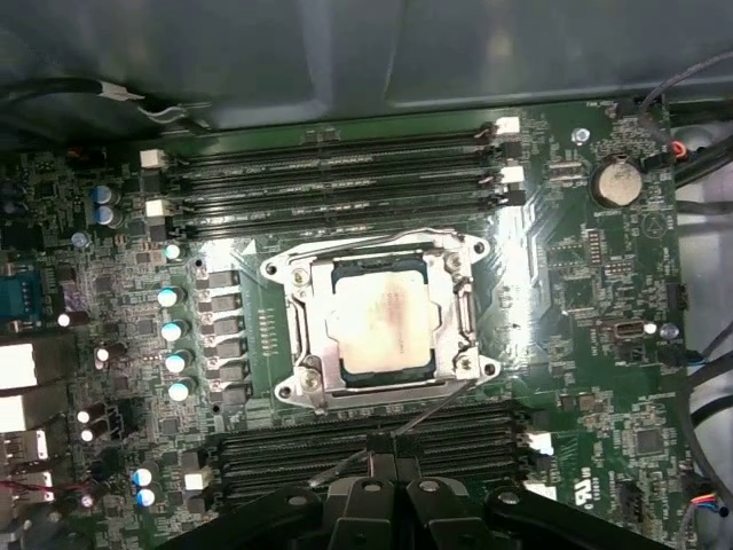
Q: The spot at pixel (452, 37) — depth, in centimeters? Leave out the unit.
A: 14
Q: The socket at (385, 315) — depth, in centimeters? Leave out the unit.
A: 20
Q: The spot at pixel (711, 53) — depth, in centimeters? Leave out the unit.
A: 17
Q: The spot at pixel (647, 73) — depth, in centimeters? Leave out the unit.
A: 19
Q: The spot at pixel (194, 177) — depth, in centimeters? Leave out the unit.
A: 20
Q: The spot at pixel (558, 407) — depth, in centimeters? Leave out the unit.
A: 21
